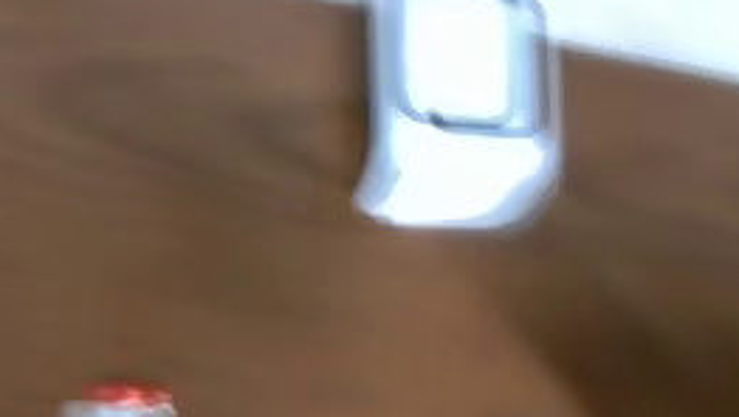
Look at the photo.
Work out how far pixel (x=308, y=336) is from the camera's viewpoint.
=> About 46.4 cm from the camera.
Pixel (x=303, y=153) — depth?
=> I'd say 51.5 cm.
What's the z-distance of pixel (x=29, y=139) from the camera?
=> 46.3 cm or so.
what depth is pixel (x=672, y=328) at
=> That's 54.6 cm.
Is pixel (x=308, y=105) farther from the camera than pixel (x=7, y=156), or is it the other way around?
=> It's pixel (x=308, y=105).
